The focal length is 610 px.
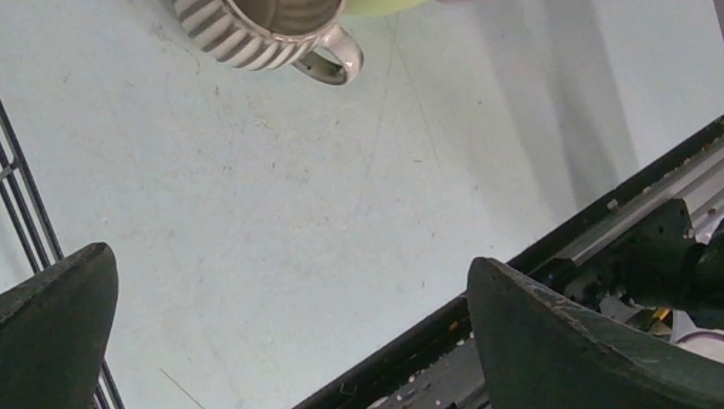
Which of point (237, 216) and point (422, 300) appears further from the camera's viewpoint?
point (422, 300)

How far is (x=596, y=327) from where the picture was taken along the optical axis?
0.335ft

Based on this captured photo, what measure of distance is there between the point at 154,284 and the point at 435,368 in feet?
0.77

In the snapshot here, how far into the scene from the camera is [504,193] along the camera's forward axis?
1.752 ft

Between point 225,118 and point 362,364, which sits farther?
point 362,364

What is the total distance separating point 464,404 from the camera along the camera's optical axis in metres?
0.51

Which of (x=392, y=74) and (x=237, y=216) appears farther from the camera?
(x=392, y=74)

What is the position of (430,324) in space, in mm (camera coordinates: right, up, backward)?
(53, -96, -497)

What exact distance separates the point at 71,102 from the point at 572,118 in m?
0.43

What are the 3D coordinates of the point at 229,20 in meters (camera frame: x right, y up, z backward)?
(-0.073, 0.101, -0.328)

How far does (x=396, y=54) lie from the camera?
0.47 metres

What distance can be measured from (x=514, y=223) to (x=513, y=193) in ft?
0.08

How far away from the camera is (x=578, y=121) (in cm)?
58.5

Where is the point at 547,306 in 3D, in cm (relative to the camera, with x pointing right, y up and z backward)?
(3.2, -1.8, -11.0)

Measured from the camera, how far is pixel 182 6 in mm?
344

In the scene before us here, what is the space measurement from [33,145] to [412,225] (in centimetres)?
27.5

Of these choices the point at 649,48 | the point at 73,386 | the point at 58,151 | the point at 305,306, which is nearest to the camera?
the point at 73,386

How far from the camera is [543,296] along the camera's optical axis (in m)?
0.12

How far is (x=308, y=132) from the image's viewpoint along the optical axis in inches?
16.94

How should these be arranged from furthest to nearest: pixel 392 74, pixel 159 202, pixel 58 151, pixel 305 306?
pixel 392 74 > pixel 305 306 > pixel 159 202 > pixel 58 151

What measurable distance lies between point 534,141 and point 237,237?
28.9 cm

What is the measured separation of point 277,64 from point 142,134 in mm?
94

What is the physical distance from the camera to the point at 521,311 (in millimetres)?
119
